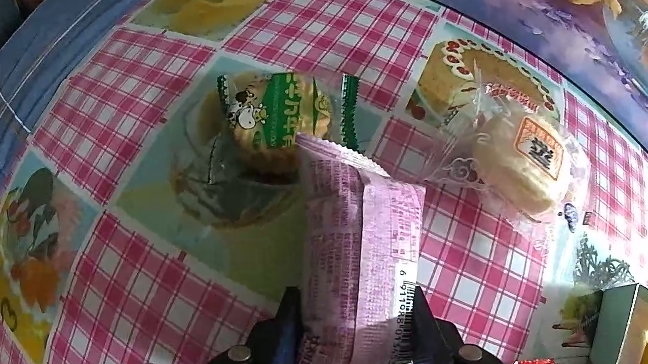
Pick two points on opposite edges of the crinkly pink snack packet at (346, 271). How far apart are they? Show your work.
Actual size: about 4.0 cm
Edge pixels: (304, 271), (416, 272)
Size in the image = sqrt((416 - 304)^2 + (272 - 271)^2) = 112 px
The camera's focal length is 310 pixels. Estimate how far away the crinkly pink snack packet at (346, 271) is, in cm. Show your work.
Depth = focal length * actual size / size in the image = 310 * 4.0 / 112 = 11.1 cm
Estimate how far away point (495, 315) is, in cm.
14.7
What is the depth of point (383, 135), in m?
0.169
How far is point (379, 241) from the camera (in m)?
0.104
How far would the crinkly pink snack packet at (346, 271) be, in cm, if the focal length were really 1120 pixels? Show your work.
Depth = focal length * actual size / size in the image = 1120 * 4.0 / 112 = 40.0 cm
